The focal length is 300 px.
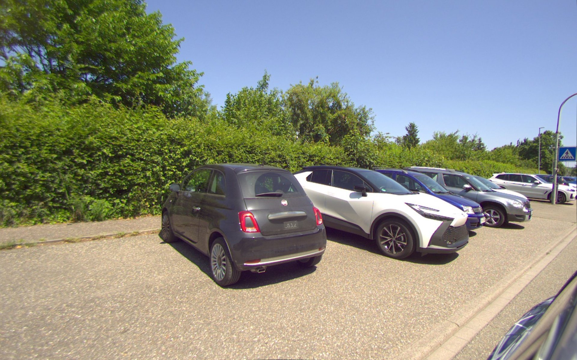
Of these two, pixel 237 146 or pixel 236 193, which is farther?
pixel 237 146

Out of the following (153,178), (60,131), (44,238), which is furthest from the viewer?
(153,178)

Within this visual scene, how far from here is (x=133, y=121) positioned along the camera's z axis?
24.5 feet

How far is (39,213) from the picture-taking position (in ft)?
20.2

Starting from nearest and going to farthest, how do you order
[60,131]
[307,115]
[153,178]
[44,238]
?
[44,238]
[60,131]
[153,178]
[307,115]

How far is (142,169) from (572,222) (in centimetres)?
1400

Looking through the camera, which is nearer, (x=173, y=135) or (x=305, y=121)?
(x=173, y=135)

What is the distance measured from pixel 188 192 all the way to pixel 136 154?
311 centimetres

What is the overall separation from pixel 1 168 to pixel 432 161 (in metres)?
18.1

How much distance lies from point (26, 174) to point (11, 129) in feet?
2.94

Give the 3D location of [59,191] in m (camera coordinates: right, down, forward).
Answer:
(-4.86, 0.31, 6.45)

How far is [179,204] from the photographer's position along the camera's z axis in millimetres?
5003

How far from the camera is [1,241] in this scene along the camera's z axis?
4.71 meters

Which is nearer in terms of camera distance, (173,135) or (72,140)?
(72,140)

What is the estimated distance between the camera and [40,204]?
6120mm

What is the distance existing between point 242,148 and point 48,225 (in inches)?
198

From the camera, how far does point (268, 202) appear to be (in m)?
3.83

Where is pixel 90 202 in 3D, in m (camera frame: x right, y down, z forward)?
(-4.37, 0.56, 6.73)

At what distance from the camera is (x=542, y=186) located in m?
18.2

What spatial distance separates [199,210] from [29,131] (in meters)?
4.67

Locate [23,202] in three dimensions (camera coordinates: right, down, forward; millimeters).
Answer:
(-5268, 514, 6013)

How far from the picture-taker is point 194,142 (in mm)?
8301

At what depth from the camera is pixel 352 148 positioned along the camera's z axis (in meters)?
12.8
